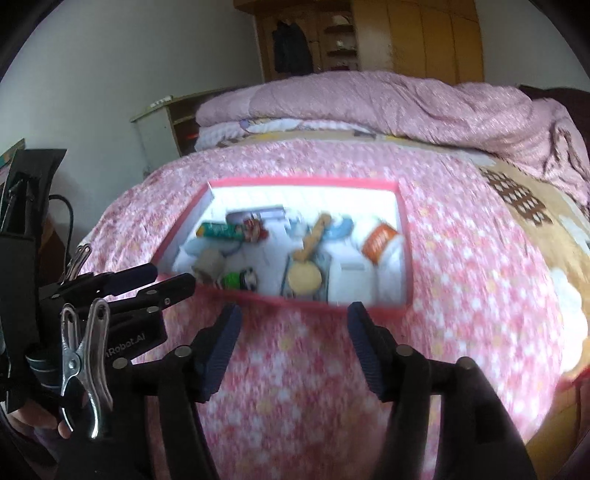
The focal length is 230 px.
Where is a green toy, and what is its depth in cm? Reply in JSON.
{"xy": [236, 279], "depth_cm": 21.7}
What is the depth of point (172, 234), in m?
0.27
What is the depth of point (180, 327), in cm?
20.8
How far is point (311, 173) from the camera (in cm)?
38.1
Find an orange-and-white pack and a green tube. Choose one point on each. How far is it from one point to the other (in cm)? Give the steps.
Orange-and-white pack: pixel (379, 240), depth ≈ 19.5 cm
Green tube: pixel (218, 231), depth ≈ 25.5 cm
Difference in the image plane ≈ 16.8 cm
Depth difference = 25.5 − 19.5 = 6.0 cm
Total distance = √(difference in the image plane² + depth difference²) = √(16.8² + 6.0²) = 17.8 cm
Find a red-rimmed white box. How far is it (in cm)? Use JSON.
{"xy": [305, 181], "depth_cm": 29.6}
